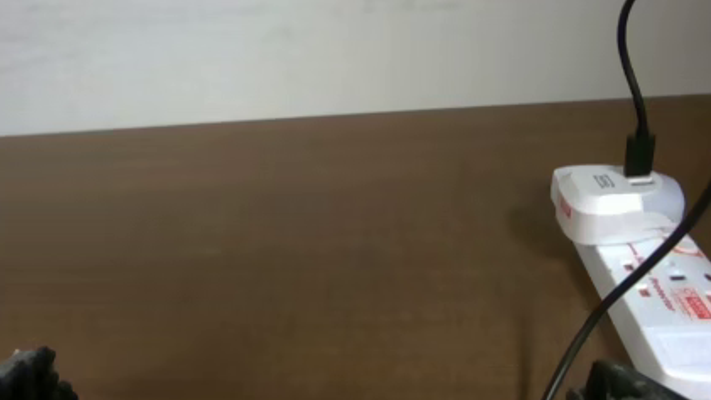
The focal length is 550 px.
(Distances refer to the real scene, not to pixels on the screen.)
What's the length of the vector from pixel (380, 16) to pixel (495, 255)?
29.2 centimetres.

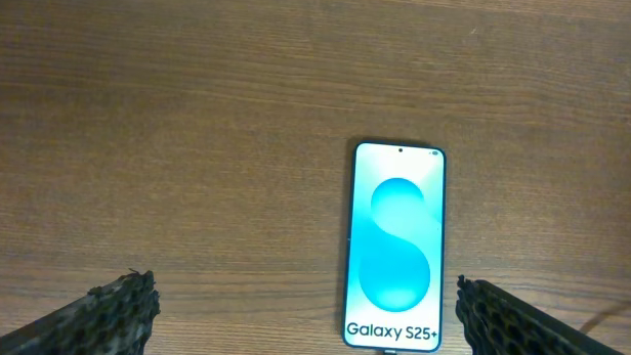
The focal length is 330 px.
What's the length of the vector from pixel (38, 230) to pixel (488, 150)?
37.1 centimetres.

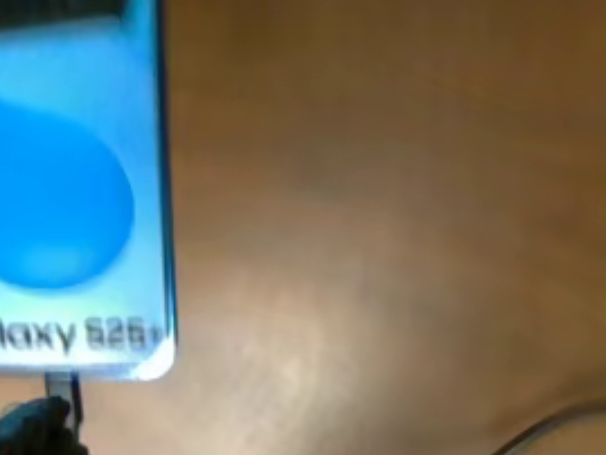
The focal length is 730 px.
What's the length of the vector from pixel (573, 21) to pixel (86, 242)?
18.1 centimetres.

